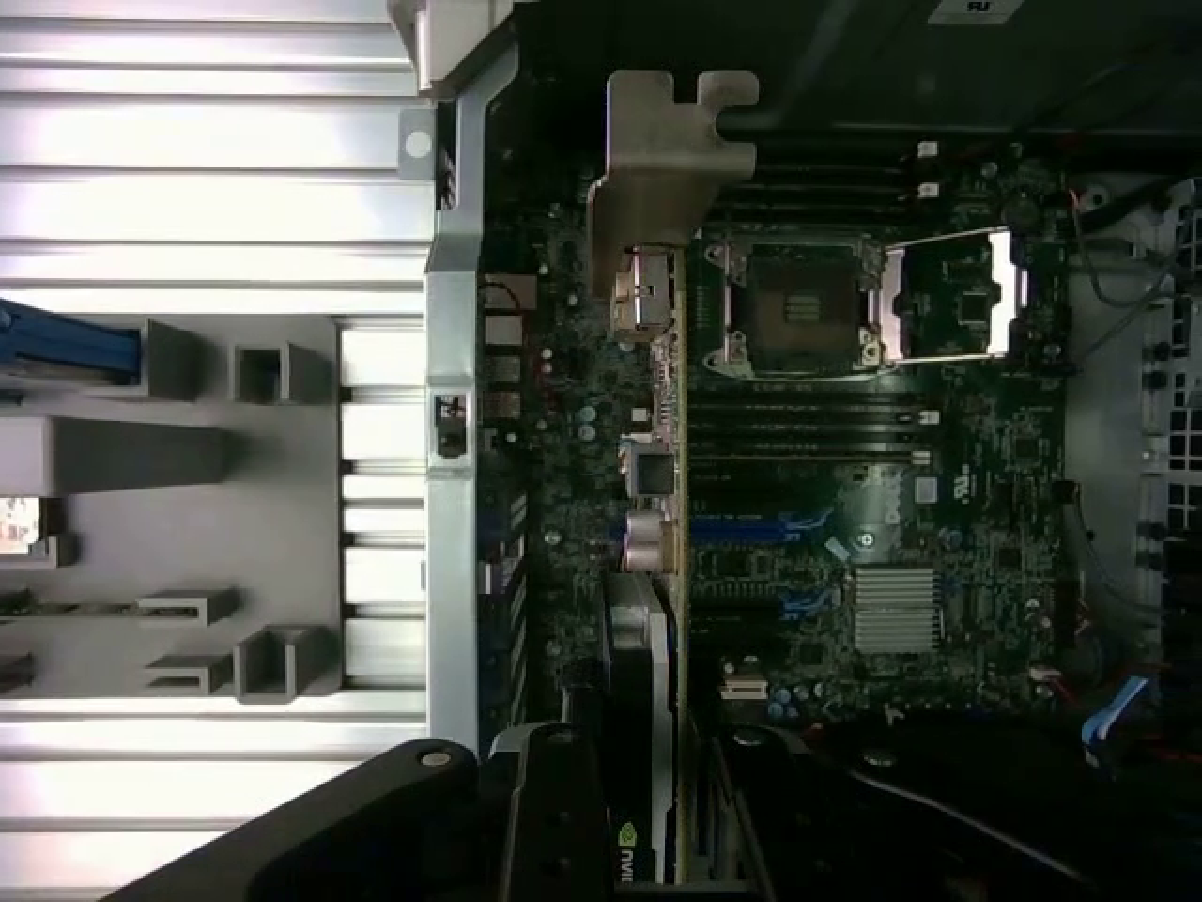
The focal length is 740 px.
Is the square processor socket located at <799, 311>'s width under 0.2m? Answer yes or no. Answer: yes
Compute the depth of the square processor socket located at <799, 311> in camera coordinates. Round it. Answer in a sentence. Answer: From the lens, the square processor socket located at <799, 311> is about 39cm away.
